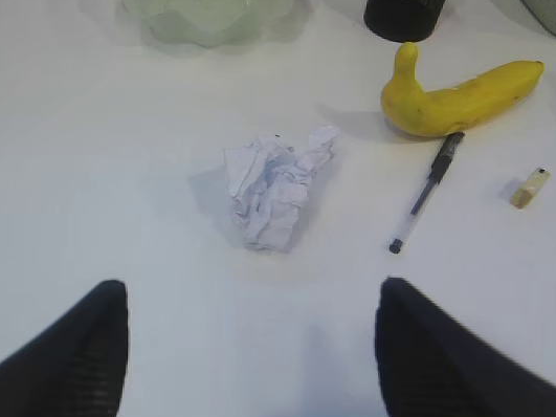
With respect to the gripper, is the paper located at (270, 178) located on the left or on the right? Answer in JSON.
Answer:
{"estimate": "right"}
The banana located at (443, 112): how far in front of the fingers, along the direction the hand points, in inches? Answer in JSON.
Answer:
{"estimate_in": 13.4}
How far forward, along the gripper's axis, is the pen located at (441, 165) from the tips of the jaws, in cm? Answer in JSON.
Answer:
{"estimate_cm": 32.3}
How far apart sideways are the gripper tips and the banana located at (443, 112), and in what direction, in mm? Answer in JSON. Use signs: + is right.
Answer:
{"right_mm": 170}
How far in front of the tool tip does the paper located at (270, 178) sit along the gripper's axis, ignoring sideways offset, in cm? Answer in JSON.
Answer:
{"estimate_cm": 26.3}
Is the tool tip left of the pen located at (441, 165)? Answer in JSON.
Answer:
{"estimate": true}
